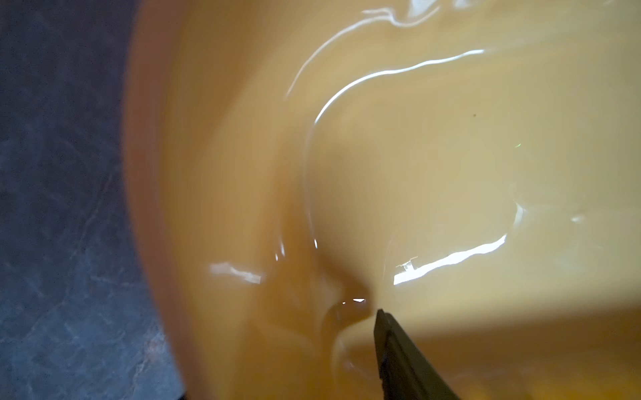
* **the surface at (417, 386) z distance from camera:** 2 in
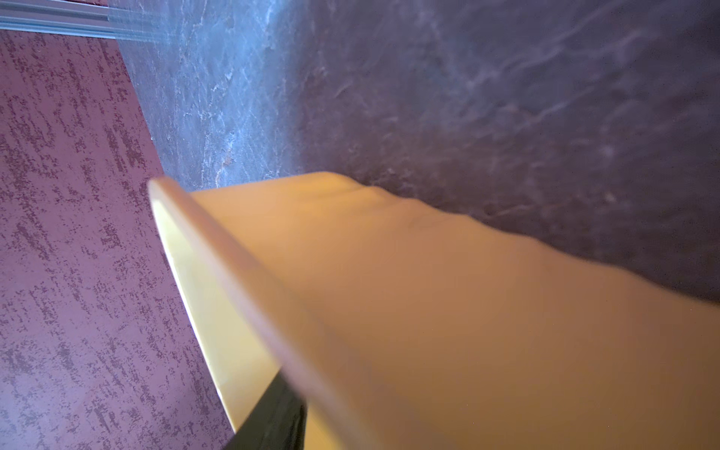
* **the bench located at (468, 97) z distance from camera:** 3 in
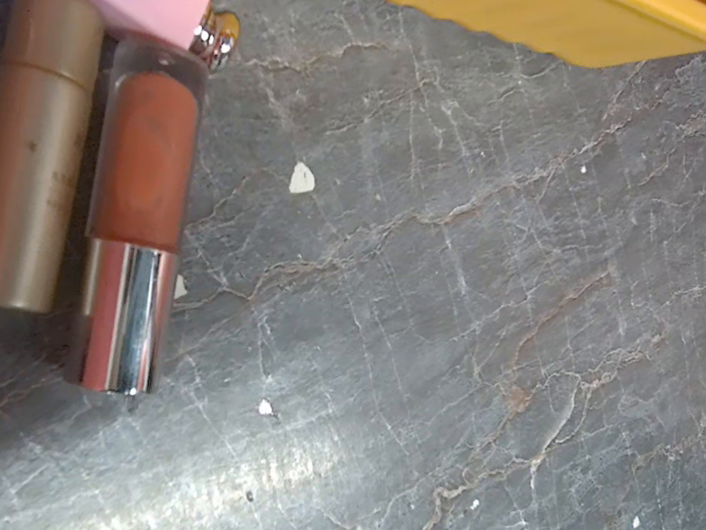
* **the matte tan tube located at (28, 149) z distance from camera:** 5 in
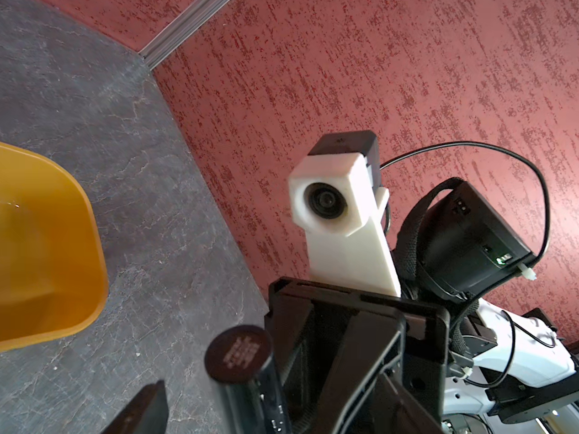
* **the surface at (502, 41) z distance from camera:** 25 in
